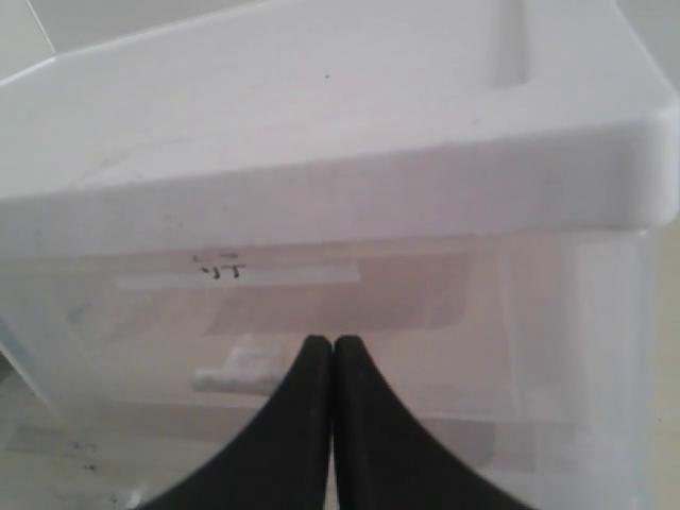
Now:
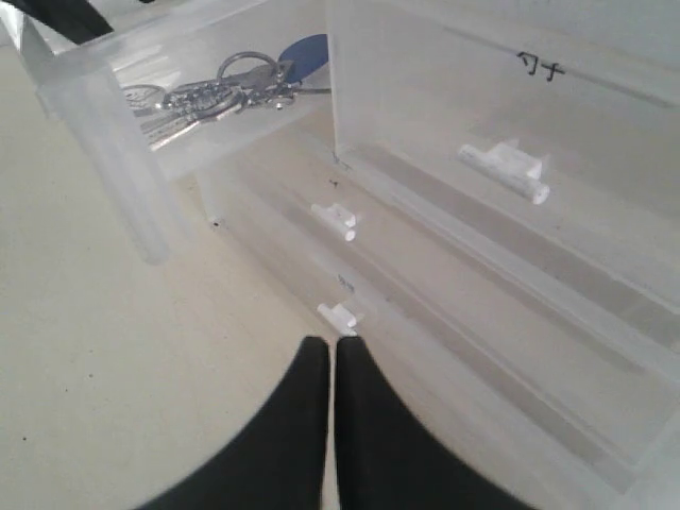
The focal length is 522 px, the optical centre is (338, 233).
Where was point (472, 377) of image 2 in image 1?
hidden
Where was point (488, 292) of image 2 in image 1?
hidden
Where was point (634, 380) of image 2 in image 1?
hidden
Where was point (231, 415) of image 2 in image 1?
out of view
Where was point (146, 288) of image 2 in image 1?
out of view
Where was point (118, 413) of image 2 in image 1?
out of view
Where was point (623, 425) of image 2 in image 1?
hidden
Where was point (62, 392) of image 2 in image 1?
out of view
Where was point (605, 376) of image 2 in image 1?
hidden
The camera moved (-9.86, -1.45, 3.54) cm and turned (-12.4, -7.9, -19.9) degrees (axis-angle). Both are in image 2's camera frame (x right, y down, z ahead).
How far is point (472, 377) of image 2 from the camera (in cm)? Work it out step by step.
Same point in image 1: hidden, so can't triangulate
Depth by eye ~ 28.6 cm
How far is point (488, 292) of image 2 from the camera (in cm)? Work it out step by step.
Same point in image 1: hidden, so can't triangulate
Depth by eye ~ 33.1 cm
